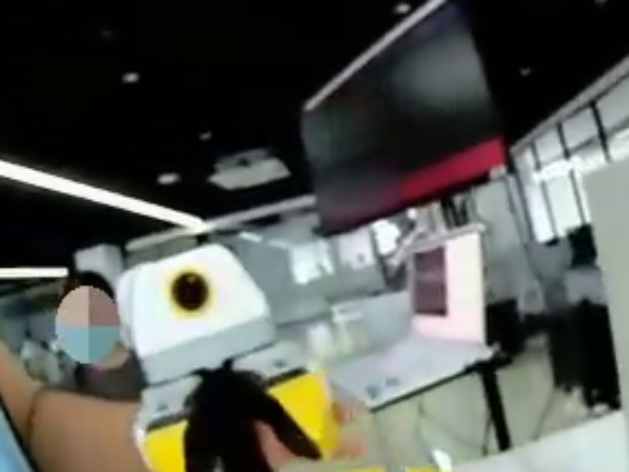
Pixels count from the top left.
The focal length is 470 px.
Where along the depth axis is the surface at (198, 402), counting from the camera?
211 mm.
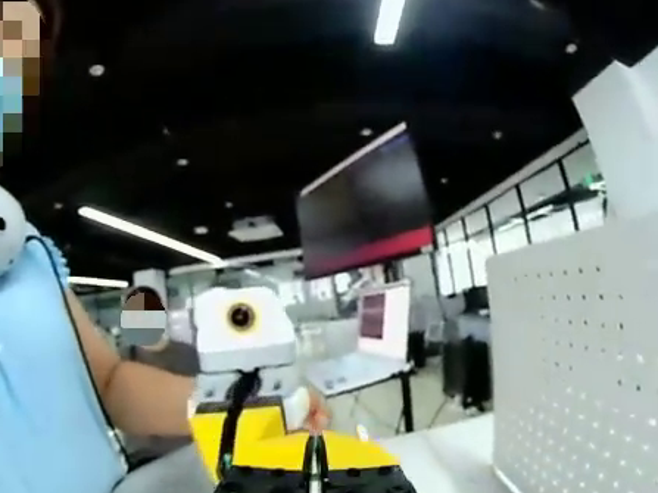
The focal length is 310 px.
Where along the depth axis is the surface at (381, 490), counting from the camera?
59 mm.
